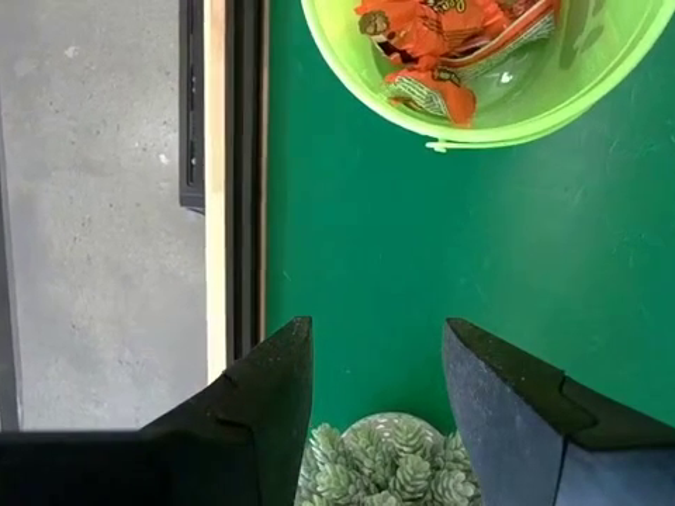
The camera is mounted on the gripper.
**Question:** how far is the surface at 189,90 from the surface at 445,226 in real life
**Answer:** 54.6cm

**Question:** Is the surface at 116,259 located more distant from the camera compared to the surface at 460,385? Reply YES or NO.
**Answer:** YES

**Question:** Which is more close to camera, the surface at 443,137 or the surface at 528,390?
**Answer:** the surface at 528,390

